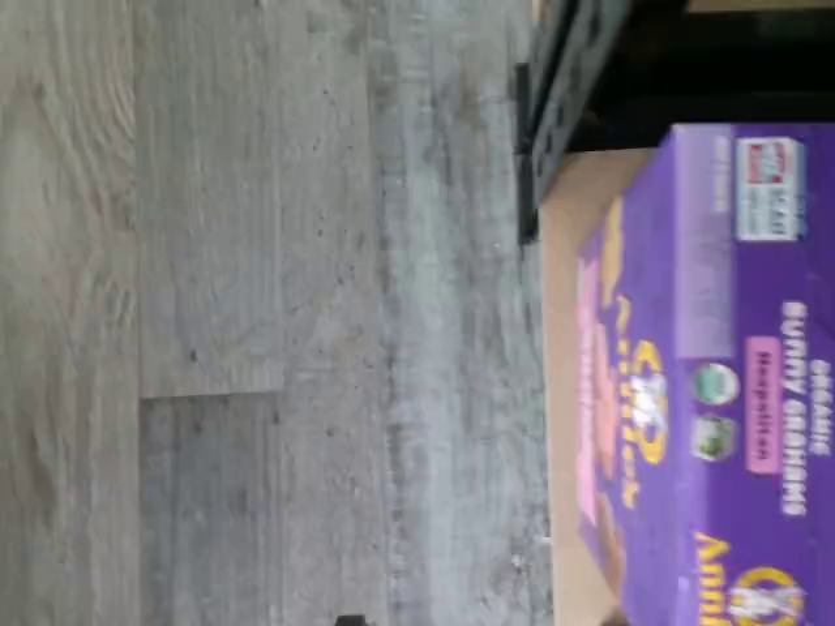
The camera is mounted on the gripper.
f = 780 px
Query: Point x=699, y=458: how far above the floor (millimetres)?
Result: Its height is 274 mm.
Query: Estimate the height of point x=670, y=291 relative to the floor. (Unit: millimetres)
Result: Its height is 267 mm.
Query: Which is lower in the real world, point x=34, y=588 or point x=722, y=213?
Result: It's point x=34, y=588.
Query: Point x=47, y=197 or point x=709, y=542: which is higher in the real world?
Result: Point x=709, y=542 is higher.
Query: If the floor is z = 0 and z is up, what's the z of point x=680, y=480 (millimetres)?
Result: Its height is 270 mm.
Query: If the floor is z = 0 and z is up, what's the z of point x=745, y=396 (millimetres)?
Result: Its height is 276 mm.
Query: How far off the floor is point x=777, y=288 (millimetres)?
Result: It's 277 mm up.
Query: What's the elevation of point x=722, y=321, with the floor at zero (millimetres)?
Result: Its height is 276 mm.
